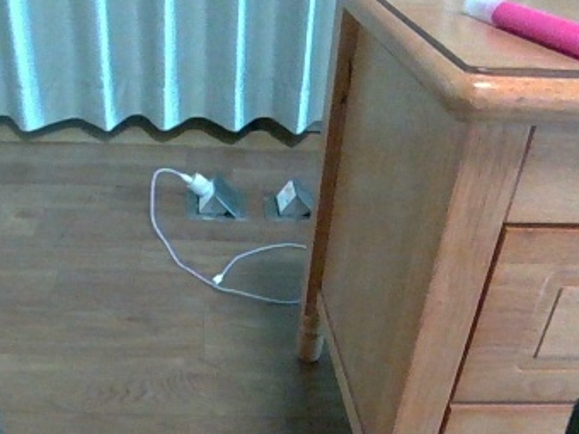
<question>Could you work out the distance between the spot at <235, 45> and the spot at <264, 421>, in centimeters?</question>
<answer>105.1</answer>
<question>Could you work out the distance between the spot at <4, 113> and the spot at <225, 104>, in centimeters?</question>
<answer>55.2</answer>
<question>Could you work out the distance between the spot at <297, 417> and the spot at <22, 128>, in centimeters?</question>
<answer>114.8</answer>
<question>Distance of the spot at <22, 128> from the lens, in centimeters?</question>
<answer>166.0</answer>
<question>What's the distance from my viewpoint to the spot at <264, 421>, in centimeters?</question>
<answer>85.4</answer>
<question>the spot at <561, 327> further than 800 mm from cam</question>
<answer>no</answer>
